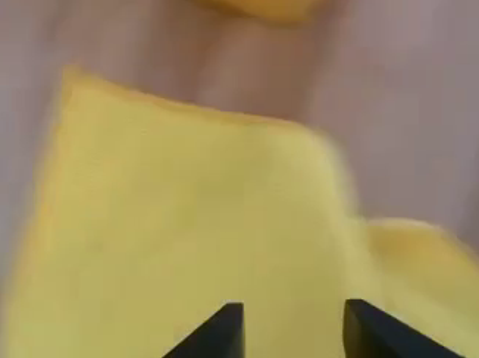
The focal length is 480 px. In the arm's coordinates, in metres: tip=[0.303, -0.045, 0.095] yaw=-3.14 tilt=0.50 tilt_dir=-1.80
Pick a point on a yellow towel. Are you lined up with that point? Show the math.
Yellow towel: at (193, 214)
Spot straight below the gripper: (243, 315)
Gap right in the image: about -0.023 m
Gap up in the image: about 0.044 m
Image right, in the arm's axes = (cos(yaw), sin(yaw)) = (cos(-3.14), sin(-3.14)) = (-1.000, -0.002)
Image up, in the arm's axes = (-sin(yaw), cos(yaw)) = (0.002, -1.000)
Move = gap right * image right + gap up * image up = -0.023 * (-1.000, -0.002) + 0.044 * (0.002, -1.000) = (0.023, -0.044) m
New position = tip + move = (0.303, -0.045) + (0.023, -0.044) = (0.326, -0.089) m
Length of the move = sqrt(0.023^2 + (-0.044)^2) = 0.050 m
Lined up (within 0.02 m)? 0.050 >= 0.02, so no
